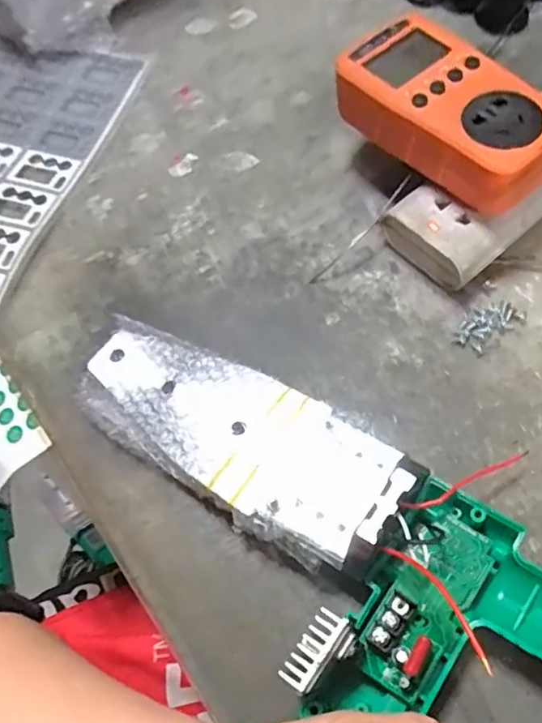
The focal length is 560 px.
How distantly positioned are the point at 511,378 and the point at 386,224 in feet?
0.381

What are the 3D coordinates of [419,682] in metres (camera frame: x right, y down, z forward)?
(0.061, 0.135, 0.213)

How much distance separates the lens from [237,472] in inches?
10.54

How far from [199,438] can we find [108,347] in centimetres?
8.0

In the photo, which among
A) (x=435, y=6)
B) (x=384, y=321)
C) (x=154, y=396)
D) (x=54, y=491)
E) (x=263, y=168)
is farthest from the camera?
(x=54, y=491)

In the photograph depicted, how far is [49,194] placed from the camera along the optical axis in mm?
403

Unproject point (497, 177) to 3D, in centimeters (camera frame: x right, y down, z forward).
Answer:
(11.6, -9.1, 29.2)

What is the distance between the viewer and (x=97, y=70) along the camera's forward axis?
459 millimetres

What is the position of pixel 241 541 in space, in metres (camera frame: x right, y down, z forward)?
(-0.014, 0.090, 0.274)

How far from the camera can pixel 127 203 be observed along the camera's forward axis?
0.396 meters

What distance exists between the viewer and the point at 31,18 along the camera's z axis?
1.541 feet

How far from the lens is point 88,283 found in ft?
1.212

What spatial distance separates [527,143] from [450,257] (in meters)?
0.065

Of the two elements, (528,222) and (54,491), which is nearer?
(528,222)

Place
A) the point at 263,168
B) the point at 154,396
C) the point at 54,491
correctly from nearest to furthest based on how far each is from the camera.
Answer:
the point at 154,396, the point at 263,168, the point at 54,491

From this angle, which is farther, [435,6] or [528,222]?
[435,6]

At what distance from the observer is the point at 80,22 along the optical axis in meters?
0.475

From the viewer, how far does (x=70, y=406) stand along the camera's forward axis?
321mm

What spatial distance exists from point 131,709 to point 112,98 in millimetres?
395

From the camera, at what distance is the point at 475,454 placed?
0.924 ft

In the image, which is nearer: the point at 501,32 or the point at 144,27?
the point at 501,32

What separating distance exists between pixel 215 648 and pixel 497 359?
0.210 m

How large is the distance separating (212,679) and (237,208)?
27.2 cm
